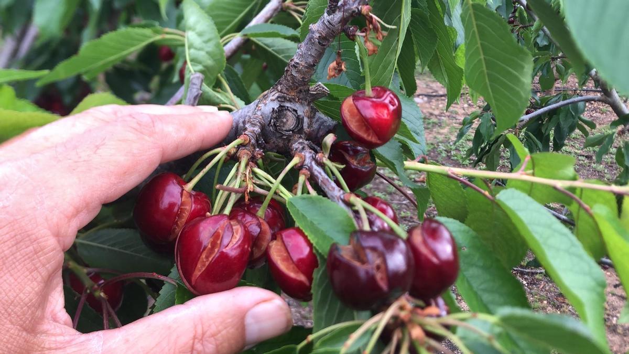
> What does the cherry at x=370, y=269 measure across, in meters? Answer in JSON.
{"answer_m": 0.026}
> Which is the more faraway one, the cherry at x=370, y=269 or the green cherry stem at x=277, y=184? Answer in JSON.
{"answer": "green cherry stem"}
